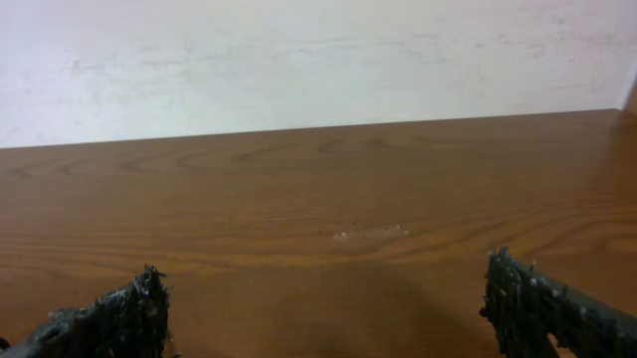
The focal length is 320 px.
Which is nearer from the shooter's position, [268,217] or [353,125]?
[268,217]

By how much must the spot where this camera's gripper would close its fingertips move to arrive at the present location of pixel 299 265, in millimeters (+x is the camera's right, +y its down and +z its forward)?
(-16, 53, 228)

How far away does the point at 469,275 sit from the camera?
0.970 feet

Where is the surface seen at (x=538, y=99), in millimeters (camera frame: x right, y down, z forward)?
(409, -141, 585)

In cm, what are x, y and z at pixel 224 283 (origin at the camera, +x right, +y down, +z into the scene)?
(-8.8, 10.3, 31.0)

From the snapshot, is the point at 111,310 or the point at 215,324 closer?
the point at 111,310

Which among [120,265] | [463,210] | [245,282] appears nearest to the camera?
[245,282]

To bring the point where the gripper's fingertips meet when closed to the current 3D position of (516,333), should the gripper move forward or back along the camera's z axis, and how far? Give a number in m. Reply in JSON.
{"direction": "back", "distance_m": 0.019}

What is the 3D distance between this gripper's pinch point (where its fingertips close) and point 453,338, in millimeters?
206

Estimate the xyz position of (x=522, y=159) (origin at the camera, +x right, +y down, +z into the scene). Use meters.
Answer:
(0.299, -0.025, 0.464)

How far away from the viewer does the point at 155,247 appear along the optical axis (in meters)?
0.361

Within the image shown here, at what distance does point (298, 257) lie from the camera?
1.090 ft

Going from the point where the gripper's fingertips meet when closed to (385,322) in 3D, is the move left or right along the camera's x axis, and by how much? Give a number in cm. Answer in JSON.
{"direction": "right", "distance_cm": 5.8}

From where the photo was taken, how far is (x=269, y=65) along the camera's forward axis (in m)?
0.554

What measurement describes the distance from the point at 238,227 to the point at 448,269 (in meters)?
0.231

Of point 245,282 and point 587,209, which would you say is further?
point 587,209

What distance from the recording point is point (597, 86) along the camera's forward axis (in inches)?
22.54

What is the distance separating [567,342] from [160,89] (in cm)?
63.6

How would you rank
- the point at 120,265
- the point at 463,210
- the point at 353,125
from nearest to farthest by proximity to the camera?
the point at 120,265 < the point at 463,210 < the point at 353,125

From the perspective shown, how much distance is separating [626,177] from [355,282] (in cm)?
38.8

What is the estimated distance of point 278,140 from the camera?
0.575 meters

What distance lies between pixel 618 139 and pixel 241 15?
0.620 metres

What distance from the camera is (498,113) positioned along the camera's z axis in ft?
1.964

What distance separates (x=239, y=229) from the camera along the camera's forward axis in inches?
14.81

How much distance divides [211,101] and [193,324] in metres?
0.417

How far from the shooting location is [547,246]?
1.048ft

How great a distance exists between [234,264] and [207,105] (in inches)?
14.14
